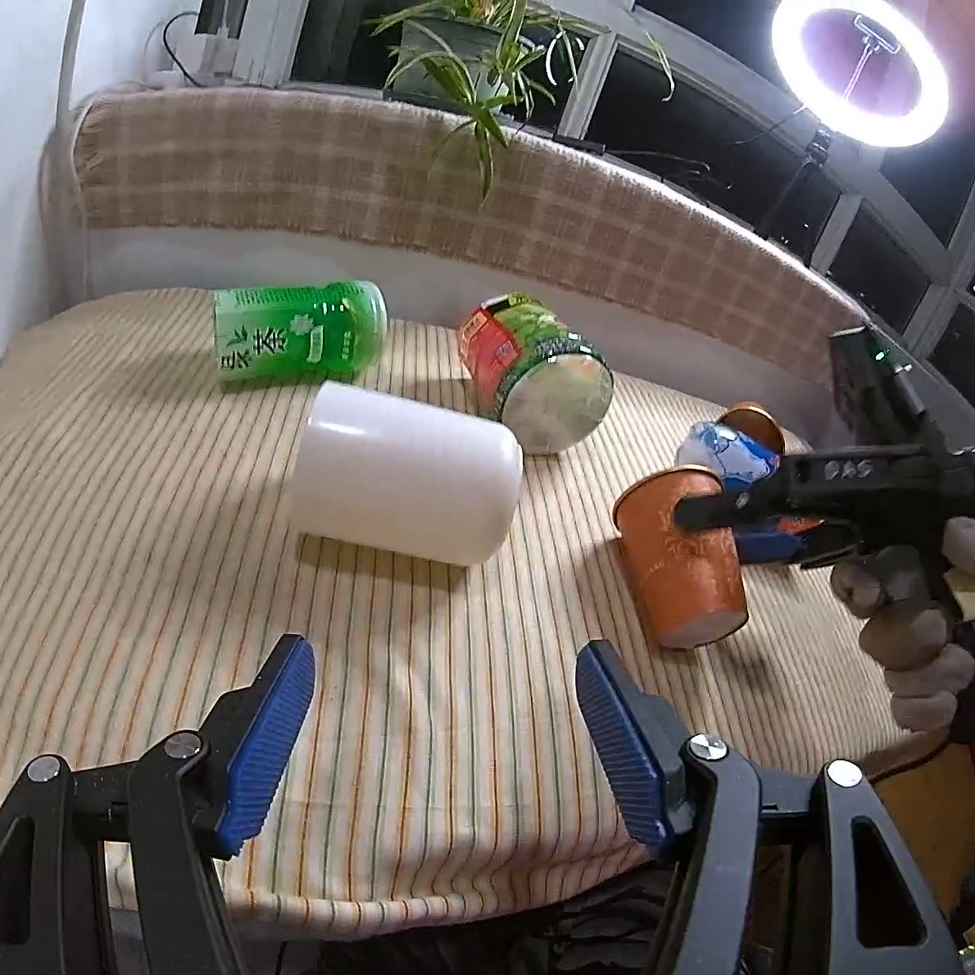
Q: If you cut the photo vertically between the orange metal cup at (x=687, y=586) and the green bottle at (x=318, y=327), would the green bottle at (x=318, y=327) be on the right-hand piece?
A: No
Q: Between the claim that the white cup at (x=387, y=471) is further left than the orange metal cup at (x=687, y=586) and the claim that the orange metal cup at (x=687, y=586) is further left than the white cup at (x=387, y=471), which is mistaken, the first claim or the second claim?
A: The second claim
Q: In a coordinate system for this image where y increases upward, would the orange metal cup at (x=687, y=586) get a higher y value than the green bottle at (x=318, y=327)?
A: No
Q: If a flash went off at the camera, which object would its light reach first, the white cup at (x=387, y=471) or the green bottle at (x=318, y=327)?
A: The white cup
